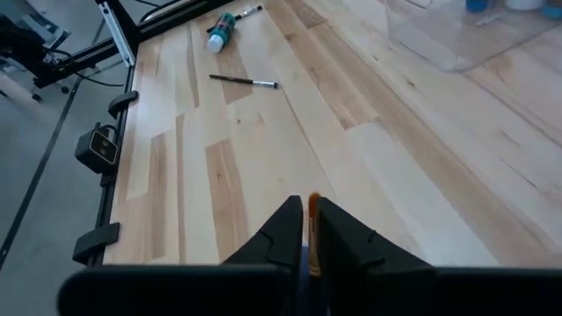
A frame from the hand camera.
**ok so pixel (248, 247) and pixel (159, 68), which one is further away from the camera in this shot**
Pixel (159, 68)

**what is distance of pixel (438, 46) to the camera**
38.2 centimeters

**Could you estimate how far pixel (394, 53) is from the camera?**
40.1 centimeters

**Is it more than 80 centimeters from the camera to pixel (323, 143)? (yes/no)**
No

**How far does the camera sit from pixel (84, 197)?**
173.6 centimeters

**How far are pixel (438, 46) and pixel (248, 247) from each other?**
42.2 centimeters

